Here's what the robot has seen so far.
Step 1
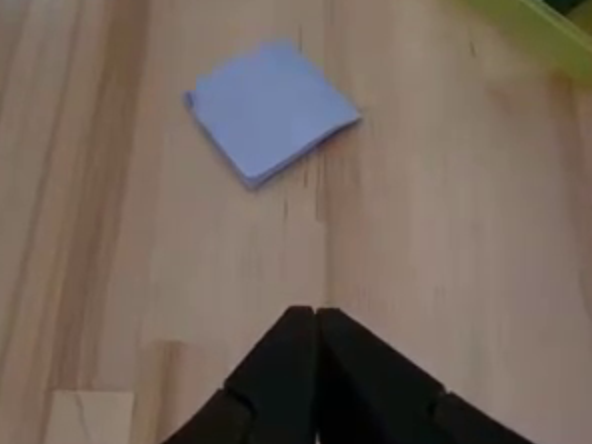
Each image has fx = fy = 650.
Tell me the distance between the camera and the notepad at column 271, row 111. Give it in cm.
Somewhere near 36.3 centimeters.
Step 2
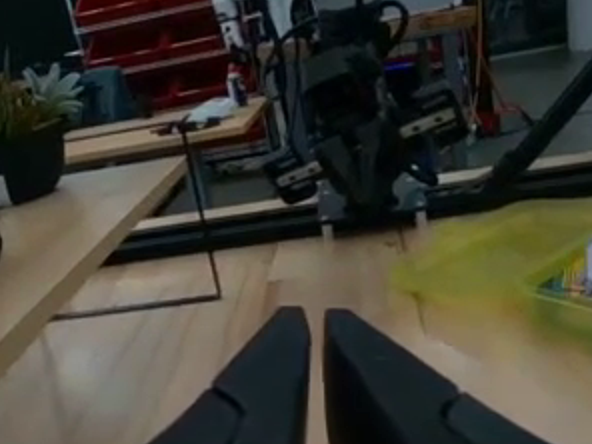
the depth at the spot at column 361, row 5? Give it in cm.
Maybe 58.2 centimeters.
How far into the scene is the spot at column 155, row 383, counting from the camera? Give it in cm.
Close to 49.2 centimeters.
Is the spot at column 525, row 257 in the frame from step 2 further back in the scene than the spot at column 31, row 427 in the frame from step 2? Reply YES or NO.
YES
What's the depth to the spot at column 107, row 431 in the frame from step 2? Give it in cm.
I'd estimate 43.7 centimeters.
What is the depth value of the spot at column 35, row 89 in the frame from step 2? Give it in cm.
Roughly 51.3 centimeters.
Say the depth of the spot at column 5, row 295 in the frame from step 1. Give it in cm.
Roughly 33.2 centimeters from the viewpoint.
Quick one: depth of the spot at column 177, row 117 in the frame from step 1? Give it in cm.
I'd say 37.5 centimeters.
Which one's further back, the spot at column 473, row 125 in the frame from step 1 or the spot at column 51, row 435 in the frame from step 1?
The spot at column 473, row 125 in the frame from step 1, by depth.
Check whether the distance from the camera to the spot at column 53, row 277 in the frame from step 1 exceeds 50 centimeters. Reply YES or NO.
NO
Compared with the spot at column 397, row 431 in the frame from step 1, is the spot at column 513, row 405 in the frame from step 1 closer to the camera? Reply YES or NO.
NO
